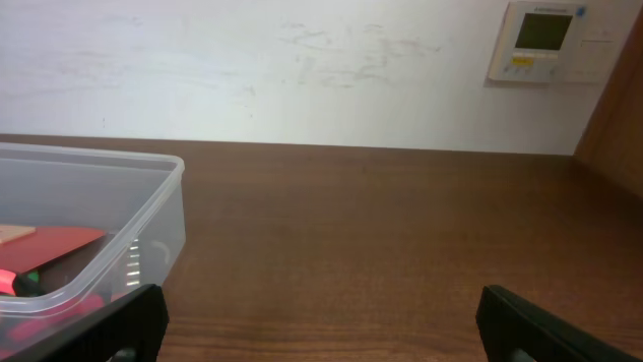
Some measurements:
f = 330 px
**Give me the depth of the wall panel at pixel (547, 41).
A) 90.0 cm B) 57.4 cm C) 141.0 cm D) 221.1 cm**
B

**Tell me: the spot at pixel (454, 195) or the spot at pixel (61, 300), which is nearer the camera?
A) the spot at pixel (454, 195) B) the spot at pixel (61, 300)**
B

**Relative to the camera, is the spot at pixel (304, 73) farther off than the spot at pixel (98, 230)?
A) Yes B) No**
A

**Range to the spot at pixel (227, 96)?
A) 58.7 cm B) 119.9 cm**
A

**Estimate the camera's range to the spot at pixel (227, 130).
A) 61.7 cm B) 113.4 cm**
A

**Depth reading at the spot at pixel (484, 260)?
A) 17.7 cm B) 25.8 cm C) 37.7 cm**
C

